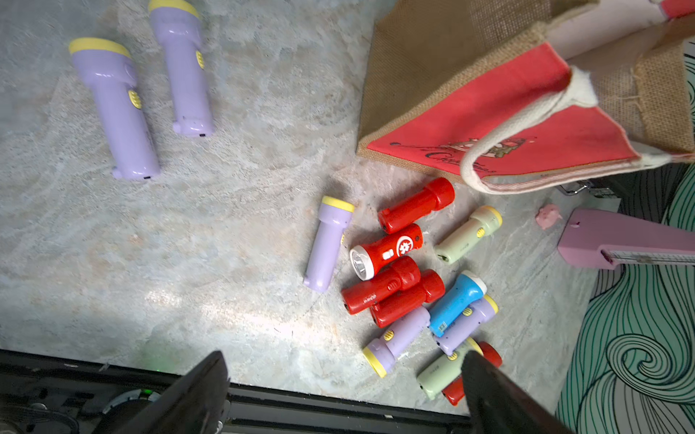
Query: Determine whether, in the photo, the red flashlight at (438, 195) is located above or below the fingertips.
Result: above
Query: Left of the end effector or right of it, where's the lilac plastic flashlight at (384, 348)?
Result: right
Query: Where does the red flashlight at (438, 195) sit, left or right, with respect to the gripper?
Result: right
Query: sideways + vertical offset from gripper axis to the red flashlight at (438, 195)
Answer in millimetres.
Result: right: 150, down: 50
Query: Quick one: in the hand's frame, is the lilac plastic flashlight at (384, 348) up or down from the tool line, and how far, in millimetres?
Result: down: 242
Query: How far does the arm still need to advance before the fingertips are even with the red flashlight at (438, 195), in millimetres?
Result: 296
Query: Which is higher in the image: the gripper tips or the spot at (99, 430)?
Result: the gripper tips
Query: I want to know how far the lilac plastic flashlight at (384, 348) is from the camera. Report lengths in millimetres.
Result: 371
